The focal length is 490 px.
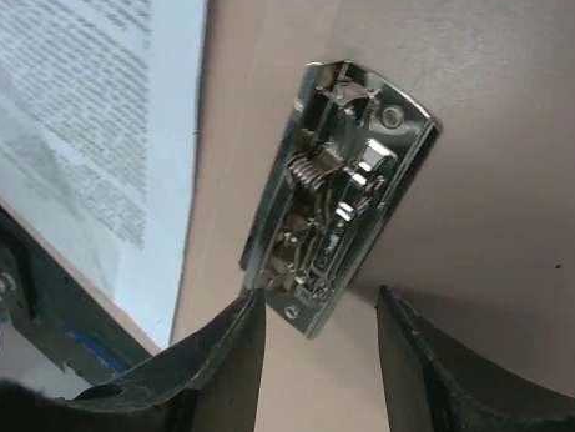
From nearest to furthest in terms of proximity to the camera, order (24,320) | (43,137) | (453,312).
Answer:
(453,312), (43,137), (24,320)

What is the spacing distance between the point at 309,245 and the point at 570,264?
74 millimetres

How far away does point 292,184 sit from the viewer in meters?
0.140

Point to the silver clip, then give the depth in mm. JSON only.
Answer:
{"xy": [339, 197], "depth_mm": 139}

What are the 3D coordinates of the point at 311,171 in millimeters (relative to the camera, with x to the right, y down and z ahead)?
(7, -12, 138)

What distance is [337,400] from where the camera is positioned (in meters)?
0.187

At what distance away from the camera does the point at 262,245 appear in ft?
0.517

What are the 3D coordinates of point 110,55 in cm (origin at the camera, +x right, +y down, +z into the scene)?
(-6.2, -5.6, 17.9)

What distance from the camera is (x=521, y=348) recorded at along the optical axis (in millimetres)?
126

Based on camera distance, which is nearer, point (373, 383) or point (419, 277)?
point (419, 277)

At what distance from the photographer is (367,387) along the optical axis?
17.2cm

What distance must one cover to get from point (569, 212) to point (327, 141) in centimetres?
6.3

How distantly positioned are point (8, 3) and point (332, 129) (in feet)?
0.510

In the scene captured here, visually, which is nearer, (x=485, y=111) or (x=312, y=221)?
(x=485, y=111)

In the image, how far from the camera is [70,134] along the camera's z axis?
22.2cm

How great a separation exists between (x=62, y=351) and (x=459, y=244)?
1.089 feet

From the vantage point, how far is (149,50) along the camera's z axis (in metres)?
0.165

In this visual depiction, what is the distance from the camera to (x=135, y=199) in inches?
8.37
